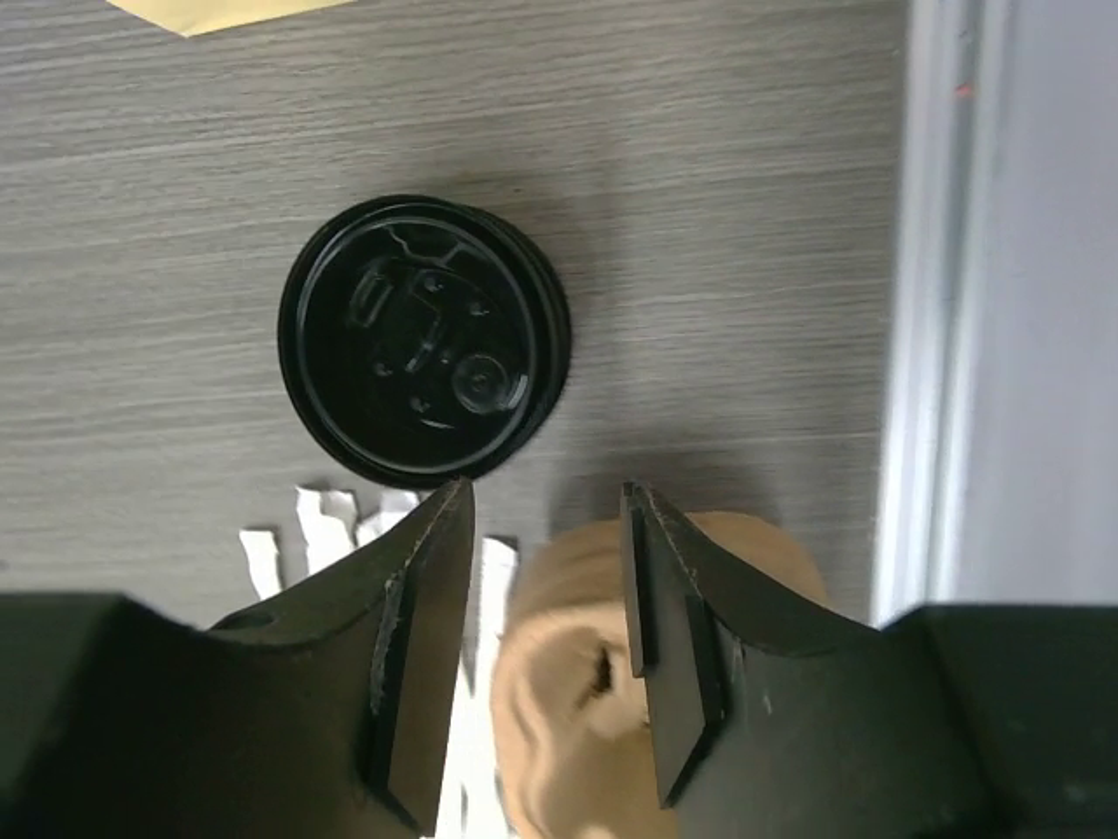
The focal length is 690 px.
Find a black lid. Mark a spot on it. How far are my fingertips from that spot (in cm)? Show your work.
Where the fingertips would meet: pixel (548, 501), depth ≈ 14.9 cm
Black lid: pixel (425, 322), depth ≈ 22.1 cm
Forward = object depth - fingertip depth = 22.1 - 14.9 = 7.2 cm
Right of the fingertips ≈ -4.1 cm
Down from the fingertips ≈ -4.9 cm
Total distance = √(forward² + right² + down²) = √(7.2² + (-4.1)² + (-4.9)²) = 9.6 cm
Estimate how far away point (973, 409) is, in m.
0.250
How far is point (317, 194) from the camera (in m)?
0.252
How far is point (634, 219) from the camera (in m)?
0.247
